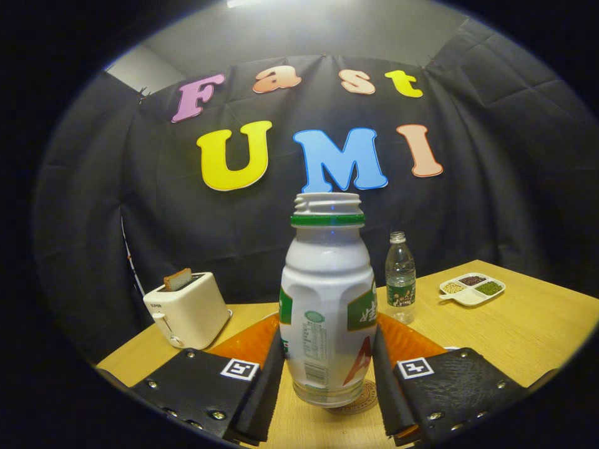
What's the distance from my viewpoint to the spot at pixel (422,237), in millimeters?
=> 729 millimeters.
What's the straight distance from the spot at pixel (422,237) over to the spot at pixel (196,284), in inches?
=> 32.1 inches.
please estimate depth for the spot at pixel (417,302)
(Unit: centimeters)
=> 40.6 centimeters.
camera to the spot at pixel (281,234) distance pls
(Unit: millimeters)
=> 733 millimeters.
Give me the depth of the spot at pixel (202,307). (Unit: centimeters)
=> 39.6 centimeters.
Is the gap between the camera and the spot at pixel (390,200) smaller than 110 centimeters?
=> Yes.
